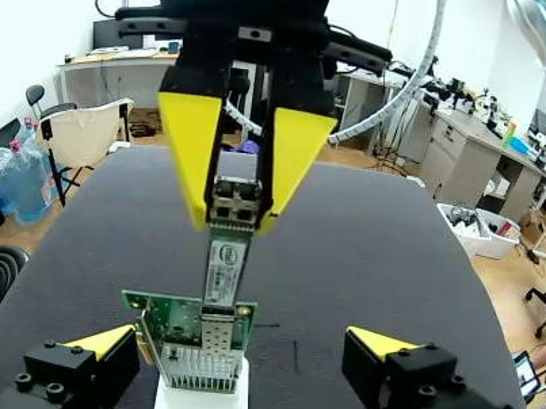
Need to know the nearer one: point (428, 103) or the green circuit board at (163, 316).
The green circuit board at (163, 316).
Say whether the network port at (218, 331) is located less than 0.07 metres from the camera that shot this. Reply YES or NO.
NO.
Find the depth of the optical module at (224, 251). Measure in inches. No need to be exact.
4 inches.
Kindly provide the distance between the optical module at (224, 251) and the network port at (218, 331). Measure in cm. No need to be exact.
5 centimetres.
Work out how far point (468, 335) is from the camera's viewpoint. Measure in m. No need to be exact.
0.29 metres.
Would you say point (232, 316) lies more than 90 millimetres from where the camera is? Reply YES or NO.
YES.
